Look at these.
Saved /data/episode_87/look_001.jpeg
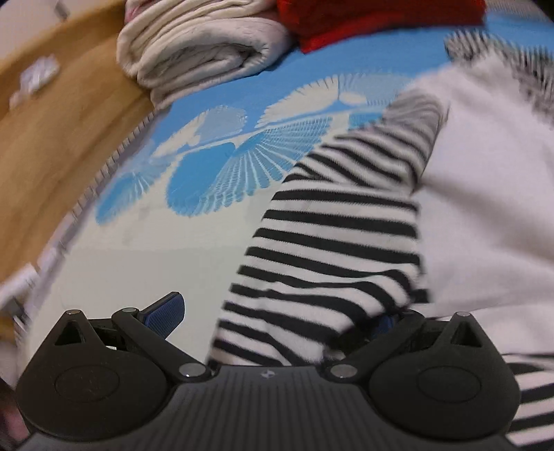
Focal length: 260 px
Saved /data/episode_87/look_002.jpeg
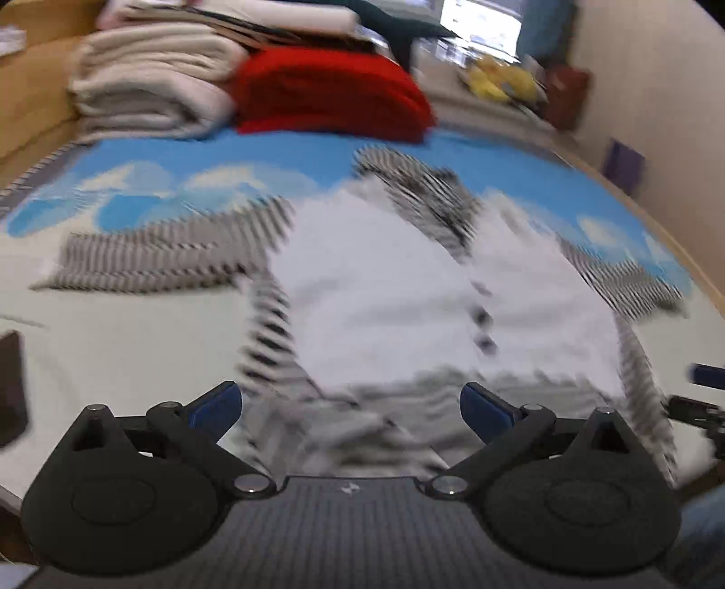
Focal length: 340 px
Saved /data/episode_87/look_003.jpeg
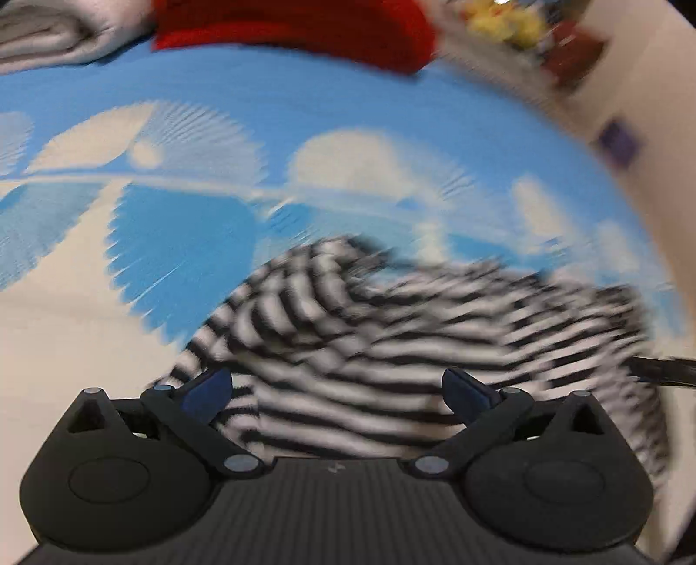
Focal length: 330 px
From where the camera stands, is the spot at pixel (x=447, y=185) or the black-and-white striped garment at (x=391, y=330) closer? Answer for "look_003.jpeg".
The black-and-white striped garment at (x=391, y=330)

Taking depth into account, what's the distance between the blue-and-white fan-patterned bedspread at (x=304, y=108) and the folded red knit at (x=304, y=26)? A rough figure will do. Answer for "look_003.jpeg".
Roughly 26 centimeters

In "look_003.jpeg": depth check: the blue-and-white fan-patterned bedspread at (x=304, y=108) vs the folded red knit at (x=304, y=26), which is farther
The folded red knit

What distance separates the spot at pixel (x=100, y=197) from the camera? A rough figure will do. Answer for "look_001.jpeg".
Roughly 56 centimeters

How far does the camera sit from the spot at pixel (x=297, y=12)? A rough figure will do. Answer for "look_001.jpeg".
Roughly 47 centimeters

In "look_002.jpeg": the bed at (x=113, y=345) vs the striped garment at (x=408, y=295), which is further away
The striped garment

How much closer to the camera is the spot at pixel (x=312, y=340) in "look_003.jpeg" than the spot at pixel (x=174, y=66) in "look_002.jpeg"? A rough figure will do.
48 centimeters

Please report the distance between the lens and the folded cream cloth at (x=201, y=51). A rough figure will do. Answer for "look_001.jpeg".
Roughly 60 centimeters

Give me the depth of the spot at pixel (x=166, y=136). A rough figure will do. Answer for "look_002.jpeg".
Roughly 76 centimeters

